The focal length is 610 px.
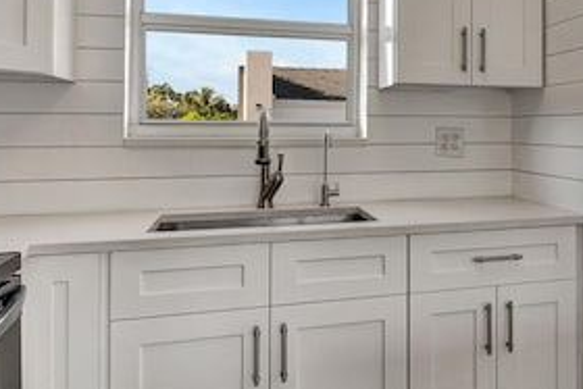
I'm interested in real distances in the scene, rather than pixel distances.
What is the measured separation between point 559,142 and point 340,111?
3.15 ft

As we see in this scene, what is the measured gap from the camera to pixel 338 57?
2654 millimetres

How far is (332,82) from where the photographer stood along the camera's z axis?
266 cm

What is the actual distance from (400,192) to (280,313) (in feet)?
2.88

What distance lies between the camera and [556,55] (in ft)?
7.01

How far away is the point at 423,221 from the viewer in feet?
6.51

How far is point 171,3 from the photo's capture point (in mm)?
2560

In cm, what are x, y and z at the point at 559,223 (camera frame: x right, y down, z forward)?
(92, 11, 197)

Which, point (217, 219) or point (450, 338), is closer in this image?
point (450, 338)

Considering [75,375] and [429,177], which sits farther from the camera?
[429,177]

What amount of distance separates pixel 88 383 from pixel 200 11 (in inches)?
56.0

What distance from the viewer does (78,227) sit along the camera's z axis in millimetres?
2103

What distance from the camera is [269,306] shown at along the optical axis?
1937 mm

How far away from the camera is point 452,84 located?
2.26m

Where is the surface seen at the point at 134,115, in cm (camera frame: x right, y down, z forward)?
(-59, -33, 259)

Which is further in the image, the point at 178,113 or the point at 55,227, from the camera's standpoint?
the point at 178,113

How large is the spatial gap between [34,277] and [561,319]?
5.28 feet

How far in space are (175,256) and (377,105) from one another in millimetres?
1080

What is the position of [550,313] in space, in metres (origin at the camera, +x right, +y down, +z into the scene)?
(0.89, 0.42, 2.02)

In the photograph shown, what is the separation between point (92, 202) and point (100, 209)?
37 mm

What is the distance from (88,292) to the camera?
189 centimetres
